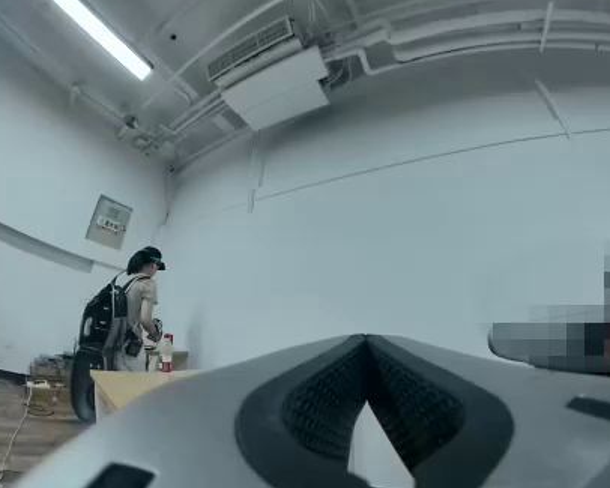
The camera is separated from the surface at <314, 117> by two hundred eighteen centimetres.
The estimated depth of the surface at <200, 274> from the camera is two hundred thirty-three centimetres.
In this image, the depth of the surface at <549, 131> is roughly eighty-nine centimetres.
The camera depth at the surface at <326, 27> is one hundred forty-six centimetres.
The z-distance from the camera to the surface at <244, 87> is one hundred seventy-six centimetres.
The camera depth at the surface at <179, 159> is three hundred nineteen centimetres.
From the lens, the surface at <397, 171> is about one hundred forty-eight centimetres away.
The distance of the surface at <549, 131> from the surface at <314, 117> is about two hundred fourteen centimetres.
